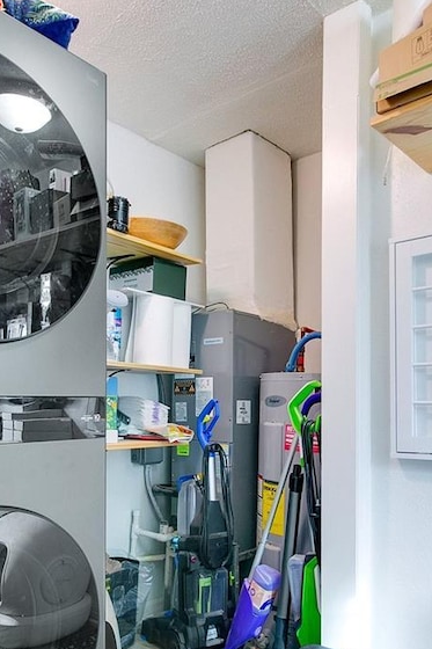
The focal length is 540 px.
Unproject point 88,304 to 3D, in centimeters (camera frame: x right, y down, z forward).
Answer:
(-32, -4, 135)

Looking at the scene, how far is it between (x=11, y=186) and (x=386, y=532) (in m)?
1.56

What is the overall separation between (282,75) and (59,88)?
4.53ft

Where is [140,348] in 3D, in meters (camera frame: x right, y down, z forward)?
(-0.34, 0.11, 2.40)

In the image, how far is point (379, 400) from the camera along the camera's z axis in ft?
6.21

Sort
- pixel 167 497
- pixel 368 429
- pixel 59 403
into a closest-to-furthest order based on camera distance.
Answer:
pixel 59 403, pixel 368 429, pixel 167 497

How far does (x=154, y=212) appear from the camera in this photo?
119 inches

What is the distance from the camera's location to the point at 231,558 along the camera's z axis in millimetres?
2428

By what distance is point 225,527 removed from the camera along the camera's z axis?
2.44 metres

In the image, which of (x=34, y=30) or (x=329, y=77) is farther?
(x=329, y=77)

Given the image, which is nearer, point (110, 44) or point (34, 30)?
point (34, 30)

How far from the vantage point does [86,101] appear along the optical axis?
1.41m

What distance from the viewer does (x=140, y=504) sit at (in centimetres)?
271

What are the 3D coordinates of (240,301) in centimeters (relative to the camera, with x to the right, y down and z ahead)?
(13, -11, 287)

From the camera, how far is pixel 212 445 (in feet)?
8.23

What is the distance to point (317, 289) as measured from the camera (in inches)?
120

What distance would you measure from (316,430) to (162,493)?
100 cm

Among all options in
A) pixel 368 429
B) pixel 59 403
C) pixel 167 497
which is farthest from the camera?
pixel 167 497

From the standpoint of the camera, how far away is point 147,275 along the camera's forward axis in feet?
8.45

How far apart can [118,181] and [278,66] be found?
95cm

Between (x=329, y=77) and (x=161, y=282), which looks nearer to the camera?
(x=329, y=77)

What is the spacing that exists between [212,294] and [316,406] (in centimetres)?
94

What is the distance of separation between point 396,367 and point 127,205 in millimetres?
1286
